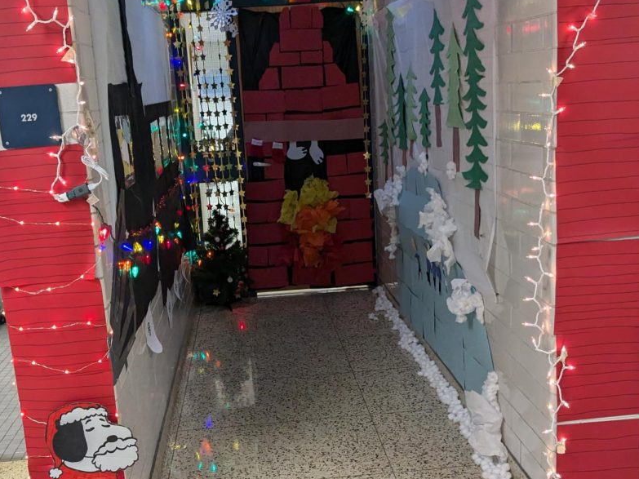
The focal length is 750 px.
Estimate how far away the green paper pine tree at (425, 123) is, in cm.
404.3
